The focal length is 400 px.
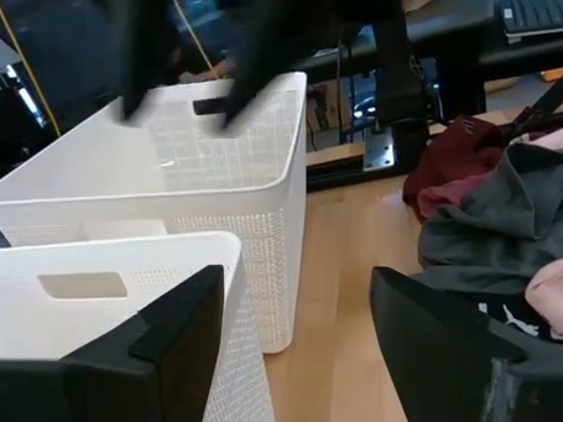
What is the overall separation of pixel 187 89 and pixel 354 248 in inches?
14.18

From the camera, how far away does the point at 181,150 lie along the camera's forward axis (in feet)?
2.208

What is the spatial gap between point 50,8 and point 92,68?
56.0 cm

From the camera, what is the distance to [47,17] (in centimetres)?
317.2

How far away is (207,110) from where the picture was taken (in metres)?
0.646

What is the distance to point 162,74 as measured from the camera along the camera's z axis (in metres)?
0.195

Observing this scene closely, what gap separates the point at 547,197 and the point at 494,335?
1.292ft

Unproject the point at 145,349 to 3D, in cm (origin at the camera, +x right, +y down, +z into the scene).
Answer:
(-2.1, 2.2, 6.1)

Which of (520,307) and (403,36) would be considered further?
(403,36)

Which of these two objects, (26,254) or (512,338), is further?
(26,254)

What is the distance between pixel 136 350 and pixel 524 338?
63mm

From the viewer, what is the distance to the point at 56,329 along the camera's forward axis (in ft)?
1.085

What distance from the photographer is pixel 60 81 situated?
333.7 centimetres

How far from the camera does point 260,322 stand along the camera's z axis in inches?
16.02

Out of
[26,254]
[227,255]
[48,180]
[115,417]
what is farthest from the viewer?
[48,180]

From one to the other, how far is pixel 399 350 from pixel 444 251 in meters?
0.385

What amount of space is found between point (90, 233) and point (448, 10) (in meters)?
0.970

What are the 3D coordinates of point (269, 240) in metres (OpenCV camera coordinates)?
(-0.011, 0.025, 0.343)

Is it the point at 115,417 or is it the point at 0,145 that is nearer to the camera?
the point at 115,417

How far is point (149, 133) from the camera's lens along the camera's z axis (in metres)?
0.668

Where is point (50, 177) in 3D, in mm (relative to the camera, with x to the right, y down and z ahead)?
(-267, -39, 441)

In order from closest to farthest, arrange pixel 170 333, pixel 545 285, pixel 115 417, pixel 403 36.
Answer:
pixel 115 417, pixel 170 333, pixel 545 285, pixel 403 36

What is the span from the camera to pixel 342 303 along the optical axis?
18.83 inches
